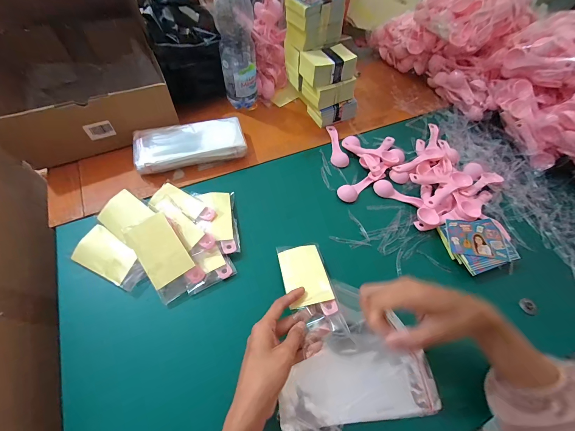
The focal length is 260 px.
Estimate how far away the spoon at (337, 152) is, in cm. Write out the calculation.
Opposite edges: (333, 125), (339, 168)
Physical size across the view: about 8.8 cm
Size in the image = sqrt((339 - 333)^2 + (168 - 125)^2) = 43 px
Distance = focal length * physical size / size in the image = 260 * 8.8 / 43 = 53.2 cm
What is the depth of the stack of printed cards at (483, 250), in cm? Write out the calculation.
Opposite edges: (447, 220), (475, 276)
Physical size across the view: about 10.1 cm
Size in the image = sqrt((475 - 447)^2 + (276 - 220)^2) = 63 px
Distance = focal length * physical size / size in the image = 260 * 10.1 / 63 = 41.7 cm
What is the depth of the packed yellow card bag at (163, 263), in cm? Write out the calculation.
Opposite edges: (140, 222), (184, 292)
Physical size across the view: about 11.6 cm
Size in the image = sqrt((184 - 140)^2 + (292 - 222)^2) = 83 px
Distance = focal length * physical size / size in the image = 260 * 11.6 / 83 = 36.3 cm
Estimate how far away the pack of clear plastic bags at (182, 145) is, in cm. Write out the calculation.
Opposite edges: (133, 154), (244, 137)
Physical size across the view: about 20.5 cm
Size in the image = sqrt((244 - 133)^2 + (154 - 137)^2) = 112 px
Distance = focal length * physical size / size in the image = 260 * 20.5 / 112 = 47.6 cm
